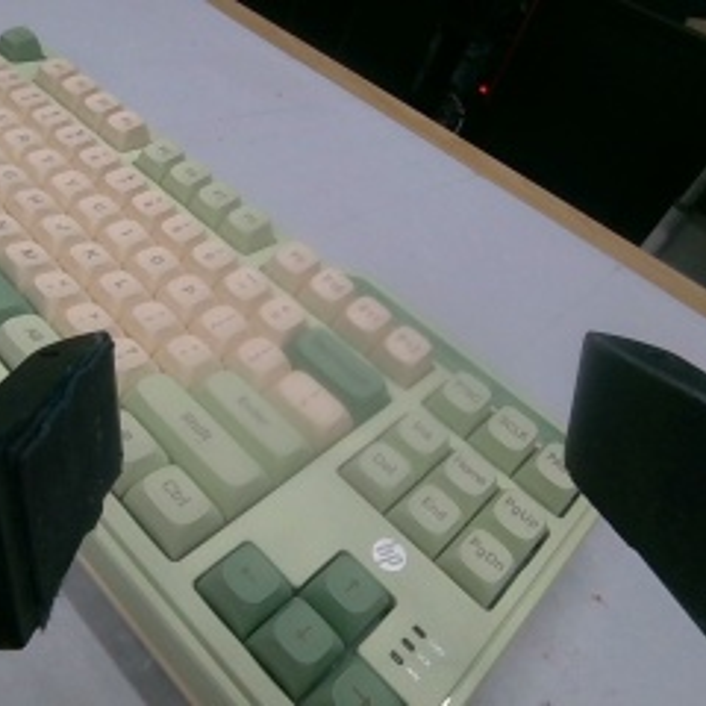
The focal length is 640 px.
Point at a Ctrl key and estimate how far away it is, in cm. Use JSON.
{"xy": [172, 507], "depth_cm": 16.7}
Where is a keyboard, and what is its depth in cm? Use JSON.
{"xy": [330, 545], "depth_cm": 17.7}
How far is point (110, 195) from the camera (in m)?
0.263
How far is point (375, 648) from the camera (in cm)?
16.0
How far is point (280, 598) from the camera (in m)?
0.160
